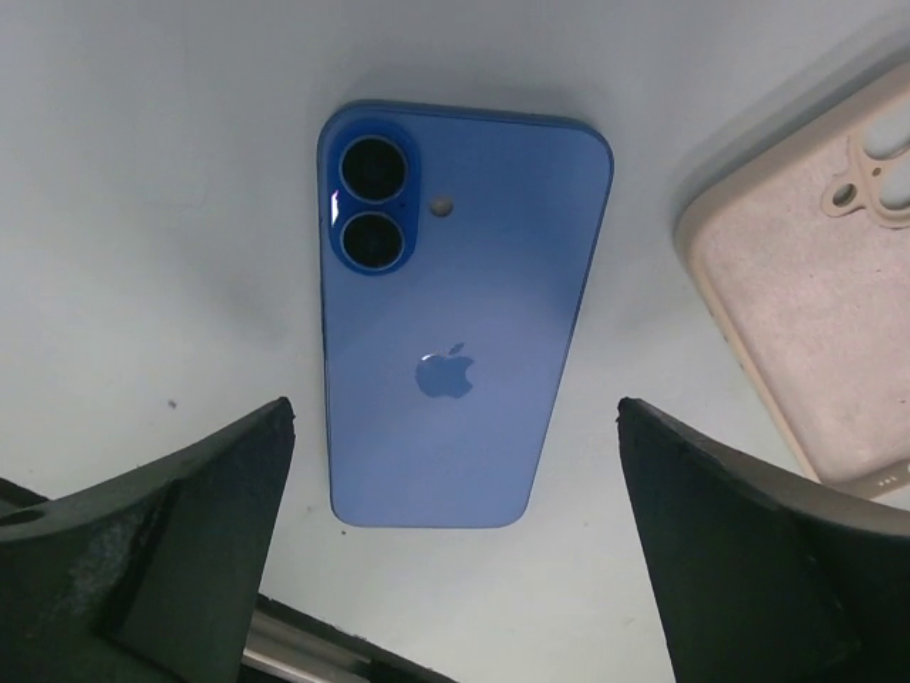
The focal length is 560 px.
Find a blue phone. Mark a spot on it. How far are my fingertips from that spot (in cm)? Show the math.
Where the fingertips would meet: pixel (453, 412), depth ≈ 14.9 cm
Blue phone: pixel (459, 214), depth ≈ 13.7 cm
Ahead = object depth - fingertip depth = 13.7 - 14.9 = -1.2 cm
Right of the fingertips ≈ 0.2 cm
Down from the fingertips ≈ -5.0 cm
Total distance = √(ahead² + right² + down²) = √((-1.2)² + 0.2² + (-5.0)²) = 5.1 cm
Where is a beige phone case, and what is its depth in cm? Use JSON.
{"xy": [794, 249], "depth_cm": 15.3}
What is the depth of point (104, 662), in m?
0.073
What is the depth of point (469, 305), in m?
0.153
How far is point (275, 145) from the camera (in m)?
0.130
